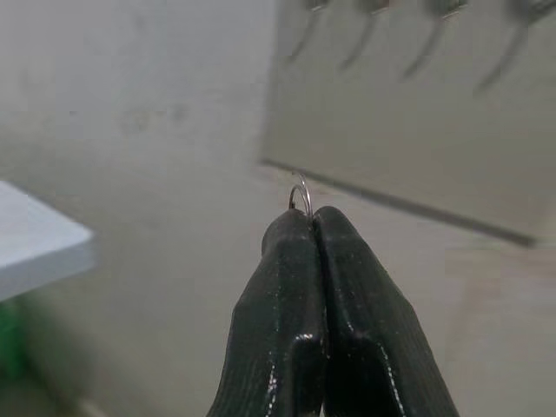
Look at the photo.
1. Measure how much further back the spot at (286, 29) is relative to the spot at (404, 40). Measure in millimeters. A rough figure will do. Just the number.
61
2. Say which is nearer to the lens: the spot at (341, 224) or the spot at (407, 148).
spot at (341, 224)
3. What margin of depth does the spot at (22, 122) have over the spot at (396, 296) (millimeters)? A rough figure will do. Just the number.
776
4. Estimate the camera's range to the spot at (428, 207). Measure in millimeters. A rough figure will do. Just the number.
326
